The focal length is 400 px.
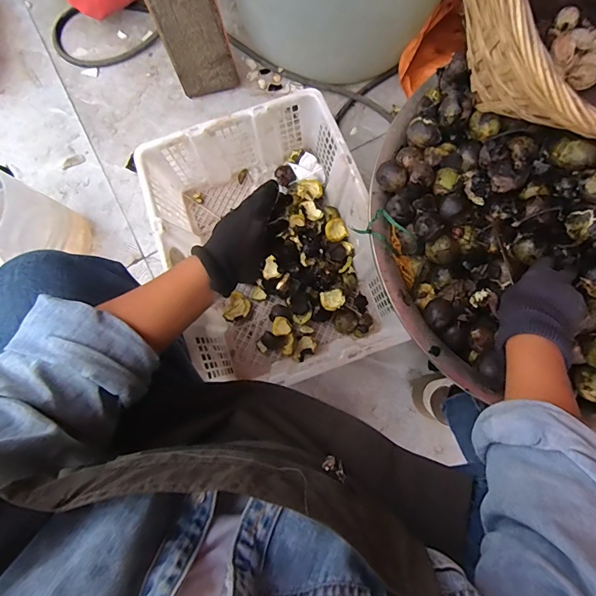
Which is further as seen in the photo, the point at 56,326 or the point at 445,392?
the point at 445,392

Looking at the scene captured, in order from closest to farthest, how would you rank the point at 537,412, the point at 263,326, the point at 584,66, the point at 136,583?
the point at 136,583, the point at 537,412, the point at 584,66, the point at 263,326

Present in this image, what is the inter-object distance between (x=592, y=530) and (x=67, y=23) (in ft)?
4.17

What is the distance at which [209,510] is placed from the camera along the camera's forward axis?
10.34 inches

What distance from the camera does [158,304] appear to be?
1.265 feet

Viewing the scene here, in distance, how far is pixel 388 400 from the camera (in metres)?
0.79

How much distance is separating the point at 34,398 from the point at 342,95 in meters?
0.80

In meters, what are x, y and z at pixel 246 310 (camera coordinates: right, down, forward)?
(-0.100, 0.020, 0.802)

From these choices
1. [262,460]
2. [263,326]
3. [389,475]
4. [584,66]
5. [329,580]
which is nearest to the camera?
[329,580]

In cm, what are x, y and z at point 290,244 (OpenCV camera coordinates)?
(-1.4, -10.7, 77.2)

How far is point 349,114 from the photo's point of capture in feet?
2.81

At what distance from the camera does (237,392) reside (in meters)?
0.49

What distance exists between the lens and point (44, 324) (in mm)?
348

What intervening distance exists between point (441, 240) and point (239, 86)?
23.23 inches

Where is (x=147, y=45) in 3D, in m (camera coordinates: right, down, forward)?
(-0.346, -0.586, 0.890)

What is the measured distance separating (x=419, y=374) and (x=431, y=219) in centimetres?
33.5

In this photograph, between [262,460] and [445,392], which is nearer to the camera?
[262,460]

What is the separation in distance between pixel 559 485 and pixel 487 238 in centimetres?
35.9

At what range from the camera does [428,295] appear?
0.65m

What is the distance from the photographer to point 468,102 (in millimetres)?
575

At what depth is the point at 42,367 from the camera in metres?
0.34

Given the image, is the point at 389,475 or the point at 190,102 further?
the point at 190,102

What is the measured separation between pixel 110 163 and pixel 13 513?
0.82 meters
